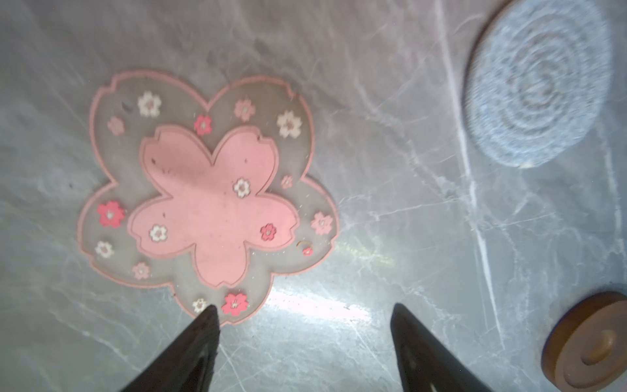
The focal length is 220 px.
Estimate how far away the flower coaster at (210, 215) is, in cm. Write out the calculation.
Actual size ≈ 13.9 cm
Edges: (96, 192), (333, 204)
Apparent size = √((333 − 96)² + (204 − 192)²) = 237 px
Distance = focal length × actual size / apparent size = 220 × 13.9 / 237 = 12.9 cm
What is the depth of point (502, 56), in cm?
13.6
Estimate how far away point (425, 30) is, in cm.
13.1
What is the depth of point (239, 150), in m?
0.130
